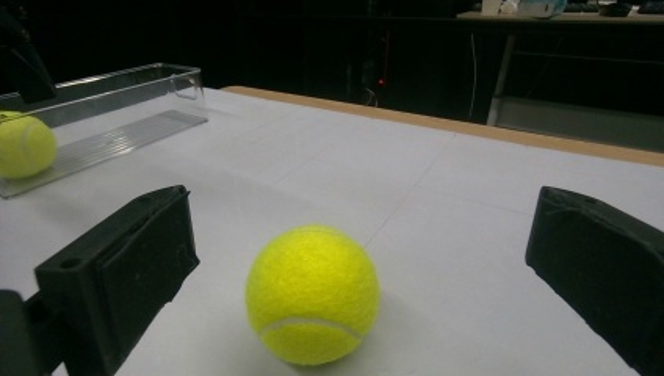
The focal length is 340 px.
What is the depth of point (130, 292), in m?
0.065
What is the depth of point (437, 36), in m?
1.532
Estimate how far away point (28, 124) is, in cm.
31.7
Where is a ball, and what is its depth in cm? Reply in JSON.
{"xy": [313, 292], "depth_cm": 14.2}
